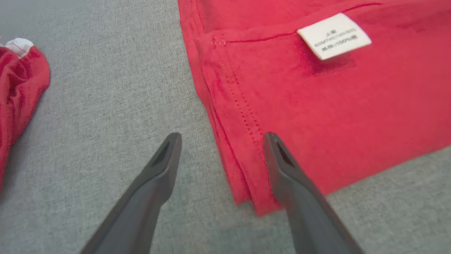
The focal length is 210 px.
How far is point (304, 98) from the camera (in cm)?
11.9
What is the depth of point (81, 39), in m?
0.179
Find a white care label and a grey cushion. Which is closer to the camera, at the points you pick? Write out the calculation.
White care label: at (333, 36), depth ~ 11.5 cm
Grey cushion: at (100, 23), depth ~ 18.3 cm
Depths: 11.5 < 18.3
Answer: white care label
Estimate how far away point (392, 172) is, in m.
0.103
